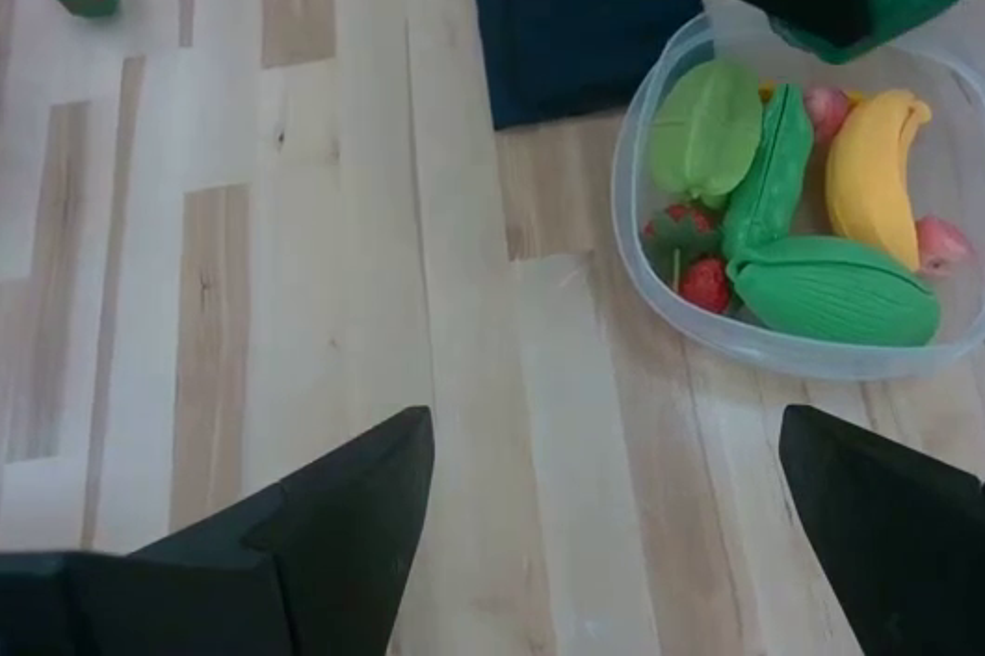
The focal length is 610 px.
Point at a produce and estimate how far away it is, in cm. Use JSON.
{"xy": [824, 287], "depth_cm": 23.9}
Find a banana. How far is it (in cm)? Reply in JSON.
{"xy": [870, 209], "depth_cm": 27.0}
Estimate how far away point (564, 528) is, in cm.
27.6
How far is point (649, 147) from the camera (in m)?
0.29
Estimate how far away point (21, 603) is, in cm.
3.5
